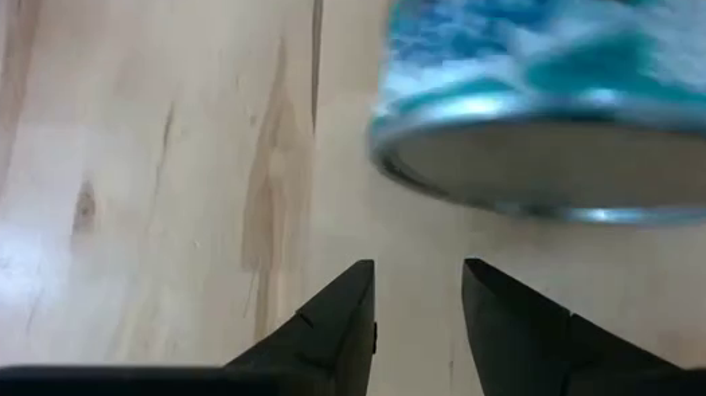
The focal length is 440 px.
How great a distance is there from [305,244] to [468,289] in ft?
0.201

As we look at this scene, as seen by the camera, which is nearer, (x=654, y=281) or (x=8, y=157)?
(x=654, y=281)

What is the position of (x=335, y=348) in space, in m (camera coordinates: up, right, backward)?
(-0.022, -0.002, -0.063)

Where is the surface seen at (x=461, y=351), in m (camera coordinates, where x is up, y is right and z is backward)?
(-0.046, 0.033, -0.127)

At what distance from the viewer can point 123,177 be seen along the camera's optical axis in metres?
0.162

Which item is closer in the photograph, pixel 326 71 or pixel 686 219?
pixel 686 219

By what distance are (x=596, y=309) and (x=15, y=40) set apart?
0.239 m

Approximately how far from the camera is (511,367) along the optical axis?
0.246 feet

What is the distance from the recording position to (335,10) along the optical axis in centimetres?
16.3

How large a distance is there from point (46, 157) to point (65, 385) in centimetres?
16.5

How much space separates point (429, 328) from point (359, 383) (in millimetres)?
57

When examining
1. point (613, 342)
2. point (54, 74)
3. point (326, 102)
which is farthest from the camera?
point (54, 74)

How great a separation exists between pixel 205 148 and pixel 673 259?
0.512 feet

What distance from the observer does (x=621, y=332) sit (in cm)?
12.0

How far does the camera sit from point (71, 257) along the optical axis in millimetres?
158

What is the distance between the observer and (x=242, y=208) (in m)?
0.151

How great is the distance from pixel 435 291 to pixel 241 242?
0.066 m

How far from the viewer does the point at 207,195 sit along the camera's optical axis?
154 mm

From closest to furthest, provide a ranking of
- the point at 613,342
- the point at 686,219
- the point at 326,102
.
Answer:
1. the point at 613,342
2. the point at 686,219
3. the point at 326,102

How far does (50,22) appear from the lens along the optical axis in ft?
0.609

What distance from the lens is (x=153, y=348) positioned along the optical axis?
145 millimetres

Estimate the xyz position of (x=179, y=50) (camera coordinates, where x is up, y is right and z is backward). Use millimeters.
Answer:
(57, -66, -171)

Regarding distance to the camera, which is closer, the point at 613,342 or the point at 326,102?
the point at 613,342
